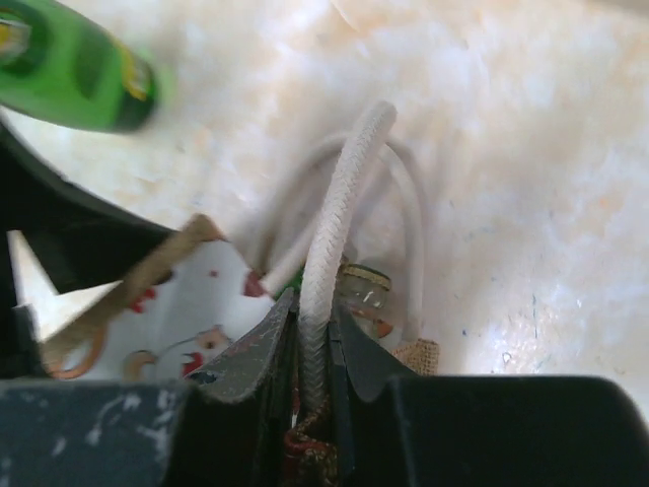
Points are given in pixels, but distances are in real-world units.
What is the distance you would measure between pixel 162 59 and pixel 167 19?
1.10 inches

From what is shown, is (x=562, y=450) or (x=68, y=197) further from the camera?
(x=68, y=197)

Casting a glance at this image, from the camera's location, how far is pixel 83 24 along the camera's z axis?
0.738ft

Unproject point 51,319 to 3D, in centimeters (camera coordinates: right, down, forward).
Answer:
(-22.7, 6.0, 32.6)

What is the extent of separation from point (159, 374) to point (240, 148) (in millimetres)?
152

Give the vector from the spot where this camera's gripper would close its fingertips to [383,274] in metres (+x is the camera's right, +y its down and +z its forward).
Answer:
(0.039, -0.004, 0.090)

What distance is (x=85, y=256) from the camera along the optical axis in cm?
19.2

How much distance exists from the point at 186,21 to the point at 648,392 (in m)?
0.363

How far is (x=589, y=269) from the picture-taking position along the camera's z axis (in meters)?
0.211

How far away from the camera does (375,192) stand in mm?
243

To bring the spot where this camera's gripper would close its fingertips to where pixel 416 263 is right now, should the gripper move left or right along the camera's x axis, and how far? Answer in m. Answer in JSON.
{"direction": "right", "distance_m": 0.059}

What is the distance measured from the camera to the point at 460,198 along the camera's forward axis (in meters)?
0.229

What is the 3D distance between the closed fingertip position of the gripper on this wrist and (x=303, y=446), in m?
0.056

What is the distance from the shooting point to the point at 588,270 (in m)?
0.211

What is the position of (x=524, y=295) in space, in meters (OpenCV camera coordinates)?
(0.112, 0.027, 0.221)

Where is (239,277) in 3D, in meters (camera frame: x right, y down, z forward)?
(-0.043, 0.015, 0.200)

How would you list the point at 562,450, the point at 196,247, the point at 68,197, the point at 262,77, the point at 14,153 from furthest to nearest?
the point at 262,77 → the point at 196,247 → the point at 68,197 → the point at 14,153 → the point at 562,450

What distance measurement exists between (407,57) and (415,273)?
0.422 feet

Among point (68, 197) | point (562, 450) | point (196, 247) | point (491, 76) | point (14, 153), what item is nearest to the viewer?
point (562, 450)

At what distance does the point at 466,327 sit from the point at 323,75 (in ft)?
0.580

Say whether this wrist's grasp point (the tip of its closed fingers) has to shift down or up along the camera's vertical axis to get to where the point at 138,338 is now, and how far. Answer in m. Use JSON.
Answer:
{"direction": "down", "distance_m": 0.025}

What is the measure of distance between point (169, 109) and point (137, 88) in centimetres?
2.7

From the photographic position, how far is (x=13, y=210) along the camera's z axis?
6.24 inches

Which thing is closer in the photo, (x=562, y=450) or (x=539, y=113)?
(x=562, y=450)

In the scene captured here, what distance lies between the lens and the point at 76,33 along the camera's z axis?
0.218 meters

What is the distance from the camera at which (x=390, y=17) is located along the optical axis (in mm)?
236

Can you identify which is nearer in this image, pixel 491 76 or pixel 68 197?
pixel 68 197
